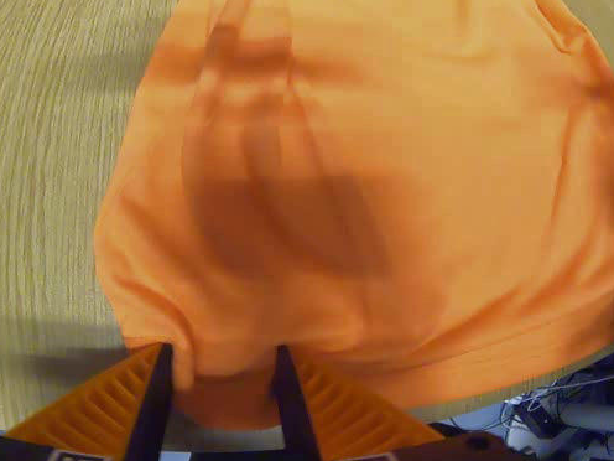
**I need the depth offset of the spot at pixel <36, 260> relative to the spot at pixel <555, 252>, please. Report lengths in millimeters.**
-42

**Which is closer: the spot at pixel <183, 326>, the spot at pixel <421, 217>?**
spot at pixel <183, 326>

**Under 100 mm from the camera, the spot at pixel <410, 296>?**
No.

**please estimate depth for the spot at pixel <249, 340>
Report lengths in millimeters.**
147

